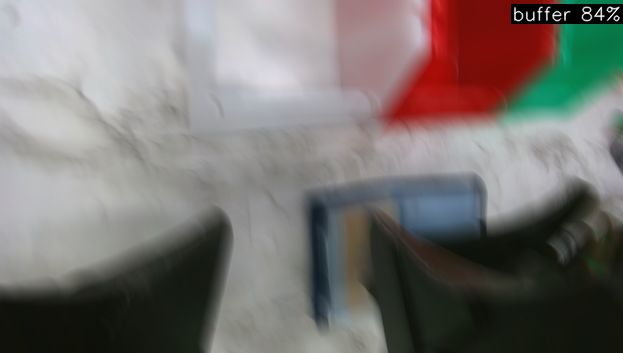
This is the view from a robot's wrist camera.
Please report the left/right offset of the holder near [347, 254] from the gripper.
3.2 cm to the right

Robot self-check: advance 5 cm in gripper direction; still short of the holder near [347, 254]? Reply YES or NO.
NO

